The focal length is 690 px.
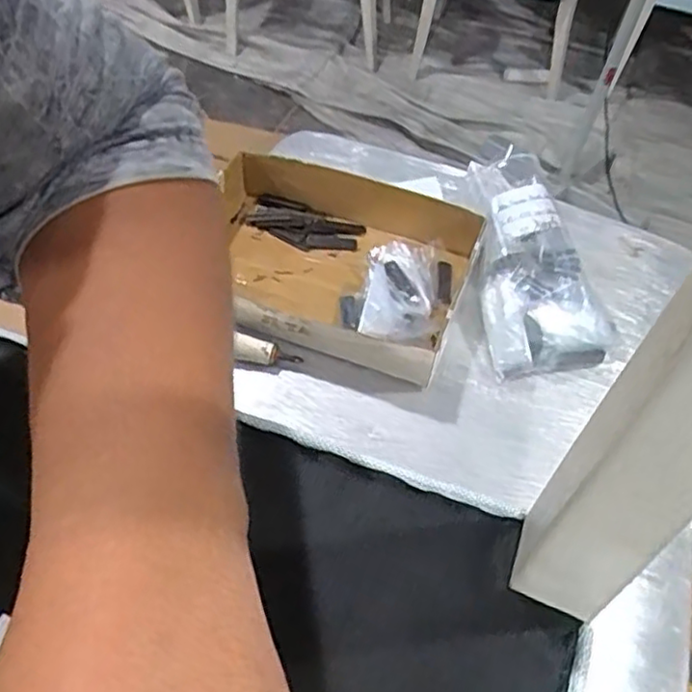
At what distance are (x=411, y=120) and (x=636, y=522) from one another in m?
2.210

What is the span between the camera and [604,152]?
7.616ft

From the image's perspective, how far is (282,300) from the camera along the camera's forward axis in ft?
2.570

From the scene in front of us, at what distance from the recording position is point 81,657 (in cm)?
15.9

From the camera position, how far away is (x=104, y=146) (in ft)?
0.930

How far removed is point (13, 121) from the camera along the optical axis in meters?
0.253

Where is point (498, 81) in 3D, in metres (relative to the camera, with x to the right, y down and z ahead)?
(0.605, -1.048, 2.722)

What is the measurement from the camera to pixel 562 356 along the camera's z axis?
28.90 inches

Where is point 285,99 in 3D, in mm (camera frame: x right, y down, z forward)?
(-225, -921, 2568)

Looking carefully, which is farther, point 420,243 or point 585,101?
point 585,101

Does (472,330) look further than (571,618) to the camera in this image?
Yes

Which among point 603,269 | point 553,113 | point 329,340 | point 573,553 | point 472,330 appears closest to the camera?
point 573,553

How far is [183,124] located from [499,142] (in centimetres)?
210.1

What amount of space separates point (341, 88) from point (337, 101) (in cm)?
14.2

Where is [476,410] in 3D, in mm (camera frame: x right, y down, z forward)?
(135, 66, 708)

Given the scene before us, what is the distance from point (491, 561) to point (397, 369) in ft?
1.197

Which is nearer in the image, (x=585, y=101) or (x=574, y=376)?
(x=574, y=376)

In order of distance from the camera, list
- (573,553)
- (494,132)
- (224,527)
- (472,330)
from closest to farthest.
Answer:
(224,527) < (573,553) < (472,330) < (494,132)

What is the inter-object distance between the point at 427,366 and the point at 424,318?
0.084 m

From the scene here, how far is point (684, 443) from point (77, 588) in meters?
0.184

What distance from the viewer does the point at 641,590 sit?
60.7cm

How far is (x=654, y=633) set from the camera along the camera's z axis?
59.2 cm

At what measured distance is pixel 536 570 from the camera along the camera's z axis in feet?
0.991
